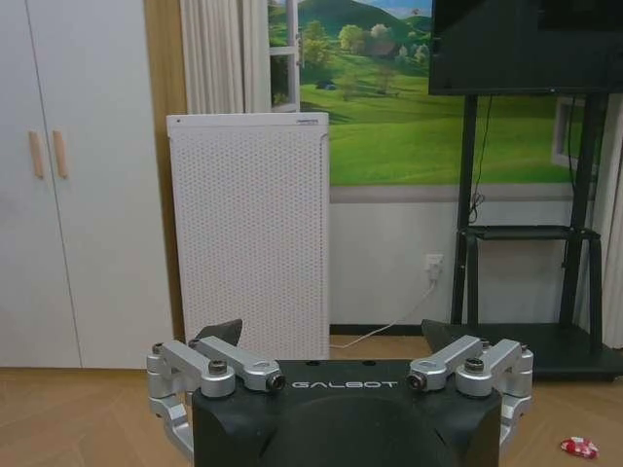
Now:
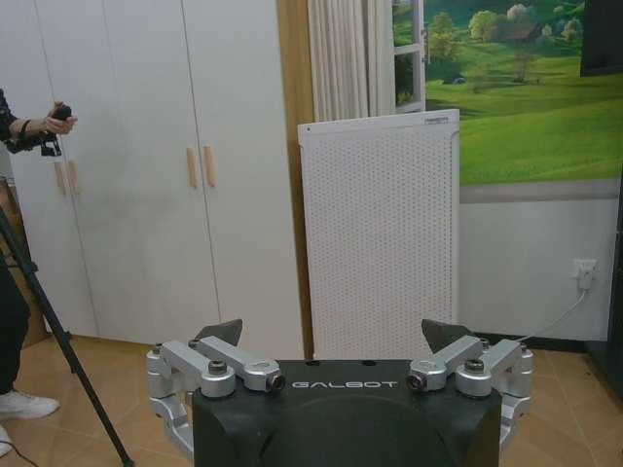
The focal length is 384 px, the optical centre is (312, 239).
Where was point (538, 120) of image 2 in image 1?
[397, 130]
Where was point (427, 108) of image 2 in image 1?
[301, 110]
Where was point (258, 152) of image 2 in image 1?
[121, 141]
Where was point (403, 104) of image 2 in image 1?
[279, 105]
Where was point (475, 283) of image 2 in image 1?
[345, 278]
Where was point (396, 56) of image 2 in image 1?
[272, 57]
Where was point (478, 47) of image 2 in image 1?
[347, 57]
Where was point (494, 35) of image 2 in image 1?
[361, 49]
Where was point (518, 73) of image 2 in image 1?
[381, 86]
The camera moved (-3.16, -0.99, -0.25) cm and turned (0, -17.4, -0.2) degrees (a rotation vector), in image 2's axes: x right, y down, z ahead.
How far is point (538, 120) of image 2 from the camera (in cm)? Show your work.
Same point in image 1: (397, 130)
Lens distortion: small
With the camera's turn undone = (397, 130) rotated by (0, 17.4, 0.2) degrees = (533, 117)
Parallax in x = 533 − 538 = -5 px, too small to triangulate
Depth ≈ 159.3 cm
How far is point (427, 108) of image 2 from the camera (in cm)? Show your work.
Same point in image 1: (301, 110)
Lens distortion: small
With the camera's turn undone = (301, 110) rotated by (0, 17.4, 0.2) degrees = (421, 105)
Parallax in x = 421 − 427 = -6 px, too small to triangulate
Depth ≈ 172.2 cm
